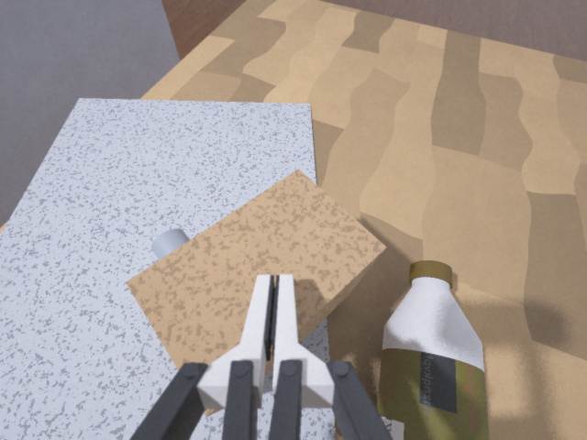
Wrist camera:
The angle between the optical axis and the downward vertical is 30°.
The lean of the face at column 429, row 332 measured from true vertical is 65°.
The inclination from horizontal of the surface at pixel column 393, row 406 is 61°.
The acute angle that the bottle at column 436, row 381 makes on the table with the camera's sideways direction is 75°.
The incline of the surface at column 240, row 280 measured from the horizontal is 0°.
